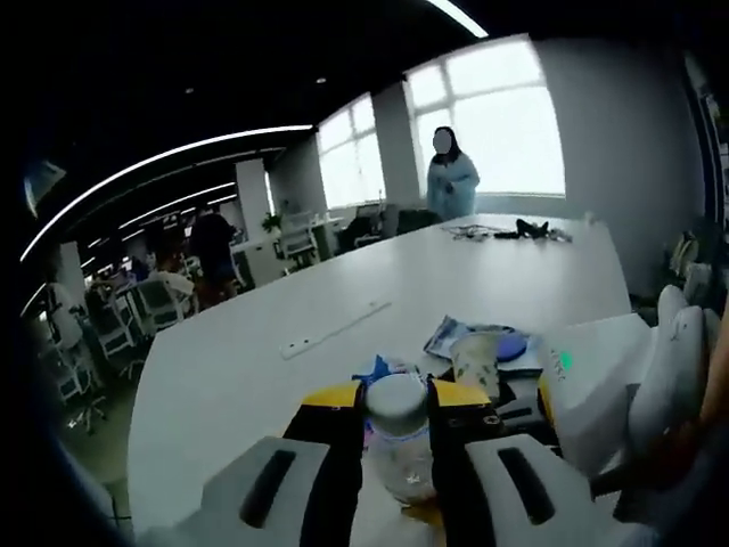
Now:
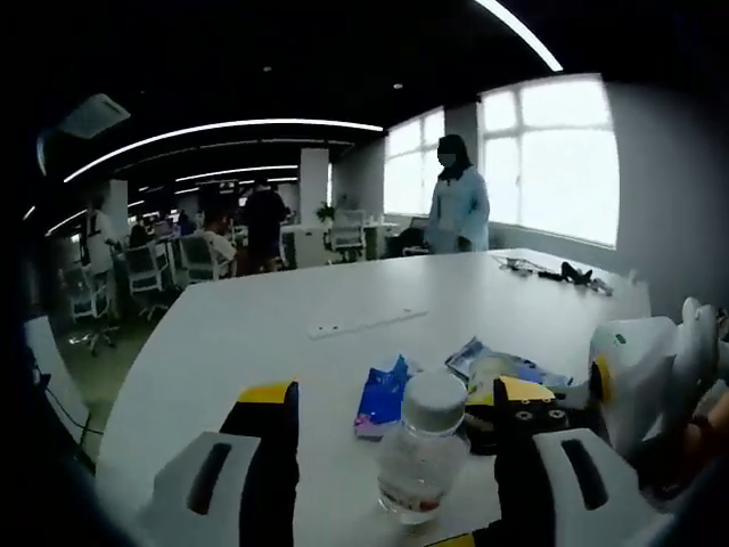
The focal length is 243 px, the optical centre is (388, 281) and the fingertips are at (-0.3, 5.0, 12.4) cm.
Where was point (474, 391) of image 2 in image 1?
[460, 375]
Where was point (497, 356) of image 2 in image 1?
[475, 331]
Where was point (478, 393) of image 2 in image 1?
[465, 377]
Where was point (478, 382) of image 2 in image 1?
[464, 364]
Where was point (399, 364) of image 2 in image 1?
[378, 364]
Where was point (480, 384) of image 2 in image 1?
[466, 367]
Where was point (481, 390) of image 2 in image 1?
[467, 373]
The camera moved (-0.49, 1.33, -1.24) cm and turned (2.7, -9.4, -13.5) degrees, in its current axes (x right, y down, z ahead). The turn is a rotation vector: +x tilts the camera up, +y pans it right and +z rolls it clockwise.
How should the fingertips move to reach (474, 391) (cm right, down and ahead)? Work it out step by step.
In image 1: (460, 375)
Lens distortion: too large to triangulate
Estimated depth ≈ 25.9 cm
Right of the camera ≈ 10.4 cm
Down from the camera ≈ 13.3 cm
From the fingertips = (right, down, depth) - fingertips = (10.4, 13.3, 25.9) - (-0.3, 5.0, 12.4) = (10.7, 8.3, 13.5) cm
Between the fingers? no
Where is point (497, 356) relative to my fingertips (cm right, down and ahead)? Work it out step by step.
In image 1: (475, 331)
Lens distortion: too large to triangulate
Estimated depth ≈ 27.4 cm
Right of the camera ≈ 13.7 cm
Down from the camera ≈ 9.4 cm
From the fingertips = (right, down, depth) - fingertips = (13.7, 9.4, 27.4) - (-0.3, 5.0, 12.4) = (14.0, 4.4, 15.0) cm
Between the fingers? no
